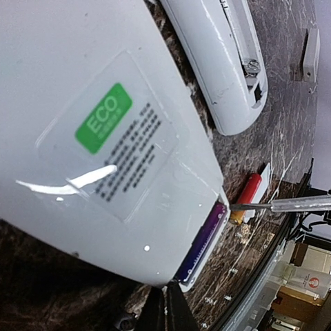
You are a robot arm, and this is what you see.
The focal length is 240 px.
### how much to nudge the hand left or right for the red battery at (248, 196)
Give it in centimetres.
right 5.9 centimeters

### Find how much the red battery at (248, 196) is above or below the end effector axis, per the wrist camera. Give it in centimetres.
up 0.3 centimeters

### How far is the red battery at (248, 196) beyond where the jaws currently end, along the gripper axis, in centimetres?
7.4 centimeters

